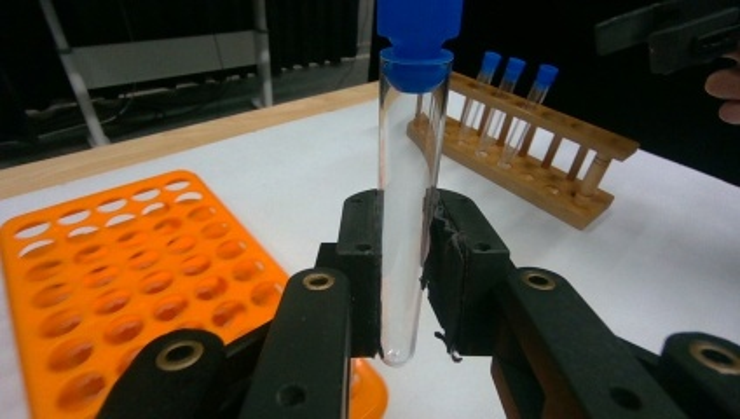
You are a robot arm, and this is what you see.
### Depth-wise, which is further back, the spot at (18, 259) or the blue cap at (417, 72)?
the spot at (18, 259)

### Which object lies further away from the lens, the orange tube rack at (112, 281) or the spot at (157, 23)?
the spot at (157, 23)

### From the camera's point of view, is the spot at (117, 147) or the spot at (39, 123) farther away?
the spot at (39, 123)

### From the camera's viewpoint, is the spot at (463, 259) closer in than the spot at (641, 393)?
no

### Distance of the spot at (77, 117) from the lens? Round it.
around 68 inches

